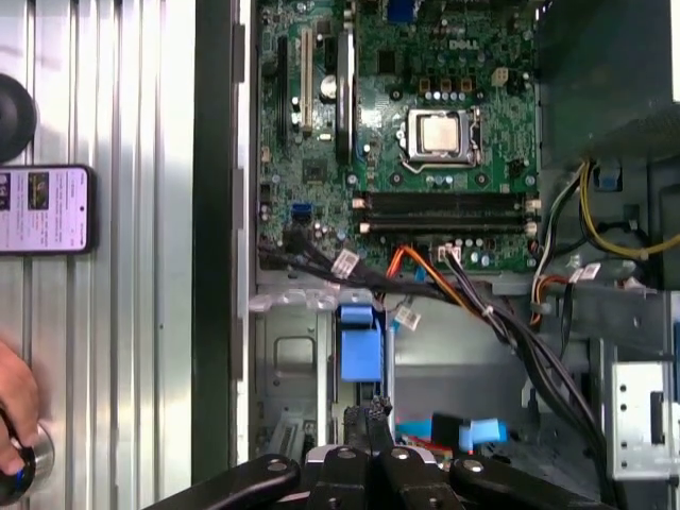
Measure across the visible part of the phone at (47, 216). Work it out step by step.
Actual size ≈ 7.9 cm
Edges: (47, 165), (47, 254)
Size in the image = 254 − 165 = 89 px
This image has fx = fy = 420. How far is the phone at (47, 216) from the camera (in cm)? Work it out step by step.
Distance = focal length × actual size ÷ size in the image = 420 × 7.9 ÷ 89 = 37.3 cm
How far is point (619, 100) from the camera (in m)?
0.273
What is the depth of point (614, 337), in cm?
26.7
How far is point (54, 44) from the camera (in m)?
0.386
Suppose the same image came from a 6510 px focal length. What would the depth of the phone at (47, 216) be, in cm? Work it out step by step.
Distance = focal length × actual size ÷ size in the image = 6510 × 7.9 ÷ 89 = 577.9 cm
